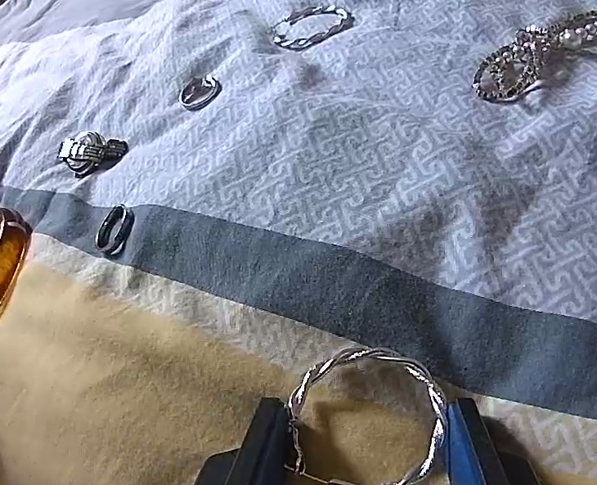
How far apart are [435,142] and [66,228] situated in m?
0.156

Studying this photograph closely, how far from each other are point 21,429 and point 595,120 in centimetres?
21.5

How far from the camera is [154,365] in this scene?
0.452ft

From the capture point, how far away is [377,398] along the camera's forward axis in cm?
11.3

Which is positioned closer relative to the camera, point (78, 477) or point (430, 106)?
point (78, 477)

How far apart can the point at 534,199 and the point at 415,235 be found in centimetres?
3.7

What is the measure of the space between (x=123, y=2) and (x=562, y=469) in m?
0.486

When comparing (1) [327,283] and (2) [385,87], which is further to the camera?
(2) [385,87]

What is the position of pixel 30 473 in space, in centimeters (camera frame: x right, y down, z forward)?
(-8.6, 6.8, 12.8)

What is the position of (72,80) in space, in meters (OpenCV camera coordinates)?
(-0.155, -0.110, 0.305)

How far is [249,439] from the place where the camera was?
98 mm

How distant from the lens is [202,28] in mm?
276

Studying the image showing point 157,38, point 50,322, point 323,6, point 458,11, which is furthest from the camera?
point 157,38

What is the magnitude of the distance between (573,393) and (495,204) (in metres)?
0.060

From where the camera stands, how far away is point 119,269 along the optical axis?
0.563 feet

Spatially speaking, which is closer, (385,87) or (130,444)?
(130,444)

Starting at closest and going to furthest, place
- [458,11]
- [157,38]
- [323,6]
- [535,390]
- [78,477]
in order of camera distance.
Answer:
[535,390] → [78,477] → [458,11] → [323,6] → [157,38]

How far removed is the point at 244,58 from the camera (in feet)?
0.770

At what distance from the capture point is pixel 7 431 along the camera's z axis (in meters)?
0.143

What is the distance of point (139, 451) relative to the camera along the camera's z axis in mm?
121

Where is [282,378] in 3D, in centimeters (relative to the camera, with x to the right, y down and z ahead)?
(-0.4, 3.4, 12.3)

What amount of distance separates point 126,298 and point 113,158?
93 millimetres

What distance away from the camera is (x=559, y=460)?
89 millimetres
